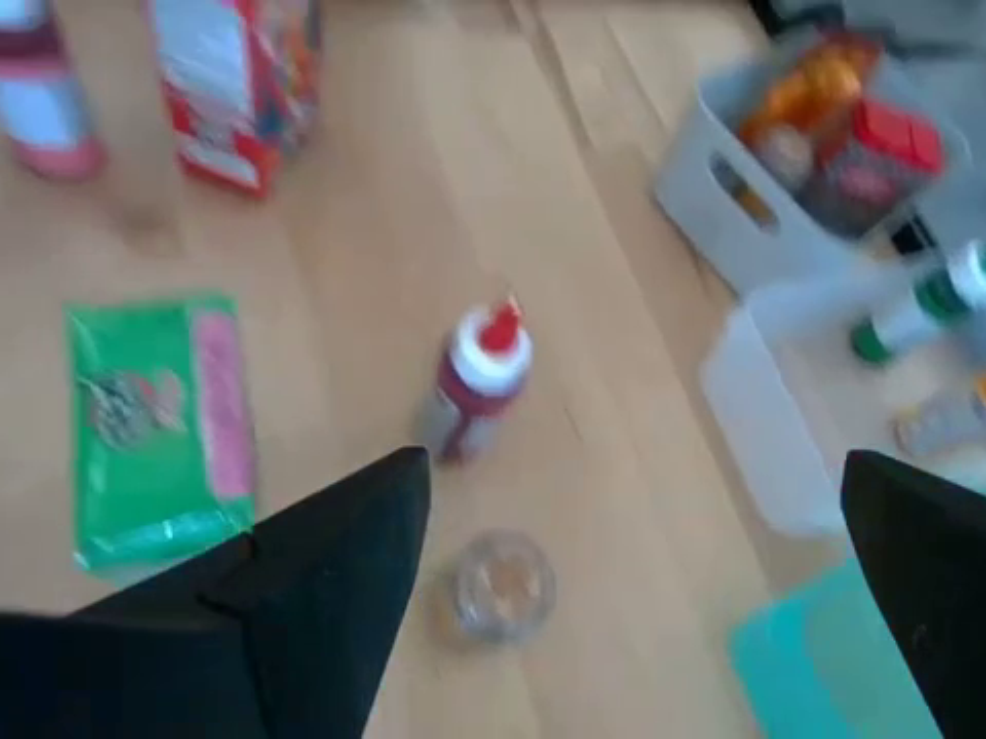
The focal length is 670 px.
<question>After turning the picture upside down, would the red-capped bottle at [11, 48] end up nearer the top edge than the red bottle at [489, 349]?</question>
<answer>no</answer>
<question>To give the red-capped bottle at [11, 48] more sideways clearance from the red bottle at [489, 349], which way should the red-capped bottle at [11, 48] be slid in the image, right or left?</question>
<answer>left</answer>
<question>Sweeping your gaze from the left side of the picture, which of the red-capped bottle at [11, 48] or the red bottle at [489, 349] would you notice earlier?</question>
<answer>the red-capped bottle</answer>
